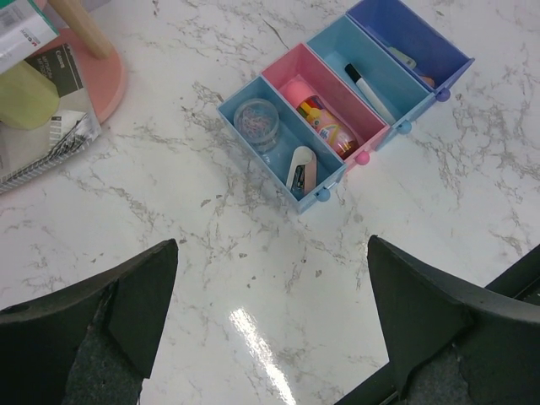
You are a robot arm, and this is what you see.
Q1. What's the range from the camera to the spot at column 261, row 283?
A1. 44.0 centimeters.

Q2. Give me the depth of the spot at column 21, row 35.
A2. 29.6 centimeters.

Q3. From where the camera stands, is the spot at column 467, row 64 or the spot at column 261, row 29 closer?
A3. The spot at column 467, row 64.

Q4. Depth estimate for the spot at column 467, row 163, please.
A4. 47.0 centimeters.

Q5. Is the spot at column 411, row 378 at a shallower depth than the spot at column 226, row 202?
A5. Yes.

